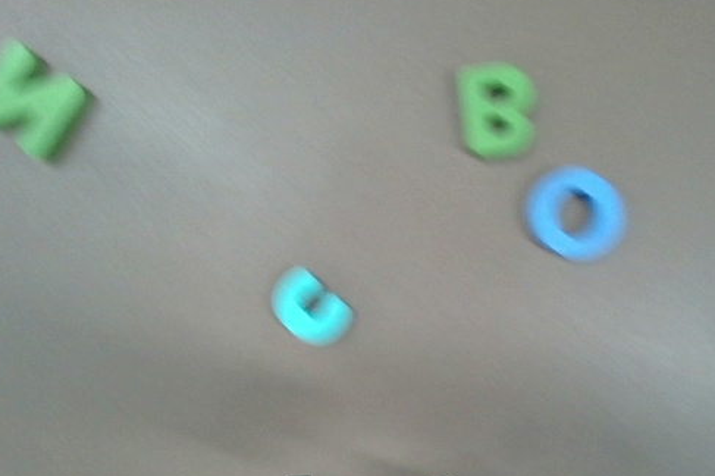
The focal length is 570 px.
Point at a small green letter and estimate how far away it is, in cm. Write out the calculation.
Position in the image: (495, 93)
Opposite edges: (496, 63), (496, 157)
Size in the image = 157 - 63 = 94 px
True size ≈ 3.4 cm
Distance = focal length × true size / size in the image = 570 × 3.4 / 94 = 20.6 cm
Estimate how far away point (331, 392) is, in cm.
22.3
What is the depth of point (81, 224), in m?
0.213
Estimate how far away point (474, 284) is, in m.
0.222
